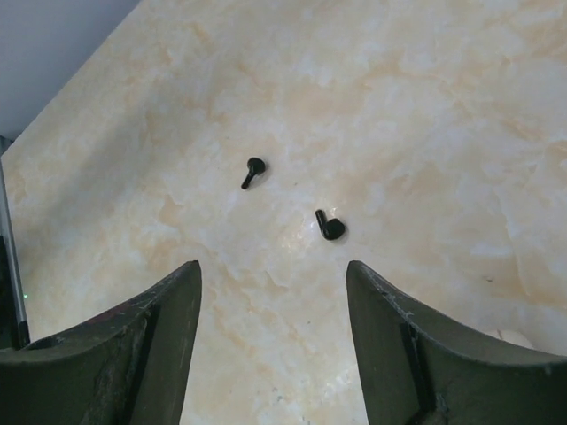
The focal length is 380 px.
Tell me the distance from the viewpoint to the surface at (497, 252). A rough figure will do. Write numbers in words. -> twenty-five centimetres
So how far away from us is the surface at (508, 232) in this picture? A rough figure will do. Write numbers in words. -> twenty-five centimetres
Next, the distance between the surface at (495, 166) and the surface at (361, 286). A rough figure will do. Write numbers in words. -> twenty centimetres
Distance of the surface at (497, 252) relative to the surface at (364, 53)? A rough figure will do. Write numbers in words. -> twenty centimetres
What's the distance to the surface at (307, 253) from the camera position? A rough figure will do. Write numbers in words. -> thirty-one centimetres
